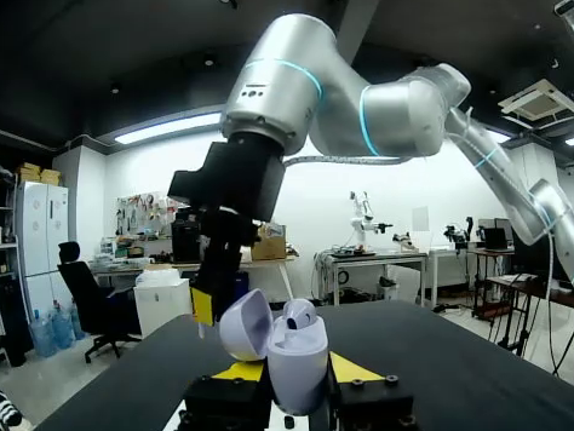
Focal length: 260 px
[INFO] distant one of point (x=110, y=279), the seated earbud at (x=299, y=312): point (x=110, y=279)
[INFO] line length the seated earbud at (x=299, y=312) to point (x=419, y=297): 2.87 m
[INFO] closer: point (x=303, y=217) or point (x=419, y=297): point (x=419, y=297)
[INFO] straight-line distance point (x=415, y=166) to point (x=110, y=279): 4.63 m
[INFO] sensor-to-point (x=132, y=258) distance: 2.95 m
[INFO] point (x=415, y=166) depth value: 3.24 m
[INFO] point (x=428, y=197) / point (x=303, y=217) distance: 1.77 m
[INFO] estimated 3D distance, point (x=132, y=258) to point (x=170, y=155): 1.49 m
